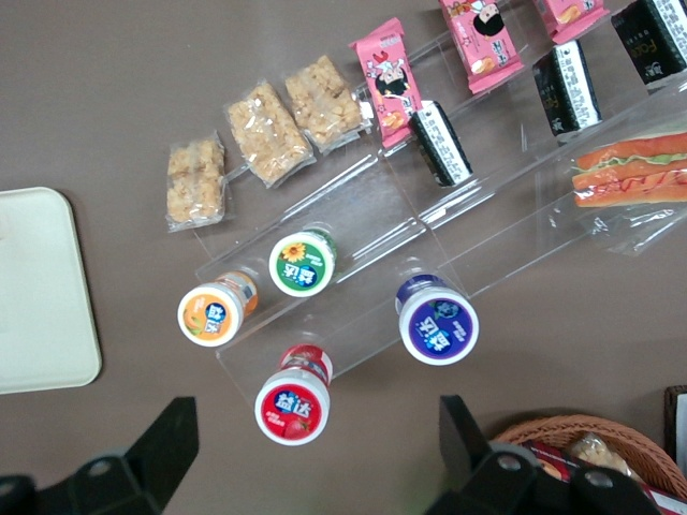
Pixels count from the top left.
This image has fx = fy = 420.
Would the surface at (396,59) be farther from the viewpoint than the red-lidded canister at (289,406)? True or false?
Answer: true
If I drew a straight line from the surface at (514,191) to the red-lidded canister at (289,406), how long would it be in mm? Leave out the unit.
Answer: 369
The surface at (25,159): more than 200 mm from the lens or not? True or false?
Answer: true
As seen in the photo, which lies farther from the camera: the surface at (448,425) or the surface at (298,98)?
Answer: surface at (298,98)
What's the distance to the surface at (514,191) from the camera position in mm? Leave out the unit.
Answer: 502
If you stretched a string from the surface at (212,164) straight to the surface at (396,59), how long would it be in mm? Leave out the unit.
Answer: 236
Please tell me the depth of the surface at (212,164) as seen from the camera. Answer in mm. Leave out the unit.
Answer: 481
